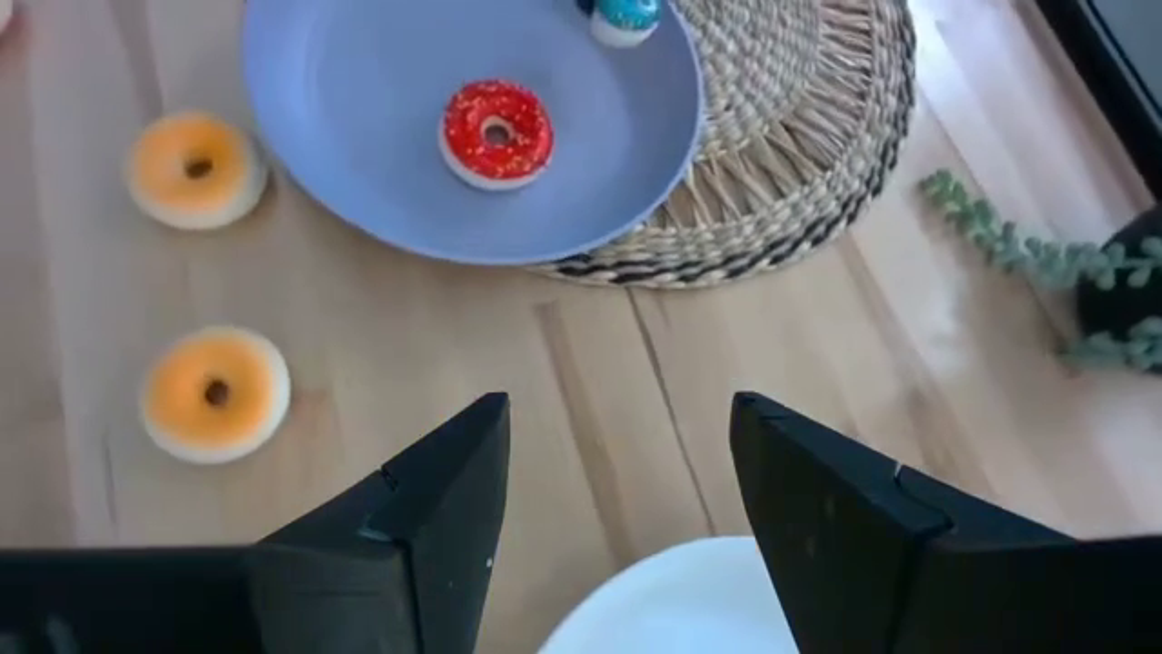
[request] I'd like to know the width of the red donut at 498,128. Use cm.
[reply] Approx. 4.8 cm.
[request] How far from the camera would you say the orange donut at 215,389 is (cm)?
[reply] Approx. 21.3 cm.
